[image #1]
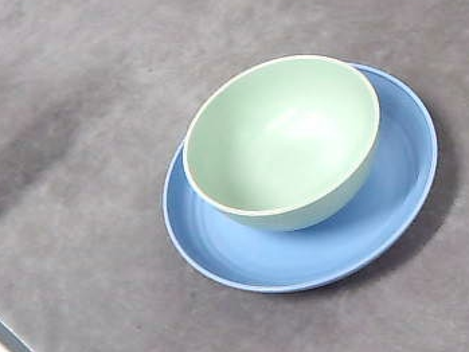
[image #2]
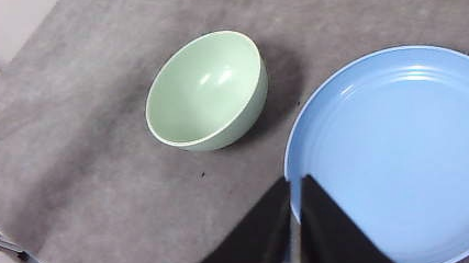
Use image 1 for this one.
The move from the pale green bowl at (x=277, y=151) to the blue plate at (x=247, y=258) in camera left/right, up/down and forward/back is 0.02 metres to the left, 0.08 metres down and 0.03 metres back.
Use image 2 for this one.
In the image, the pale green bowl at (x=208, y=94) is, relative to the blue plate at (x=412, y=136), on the left.
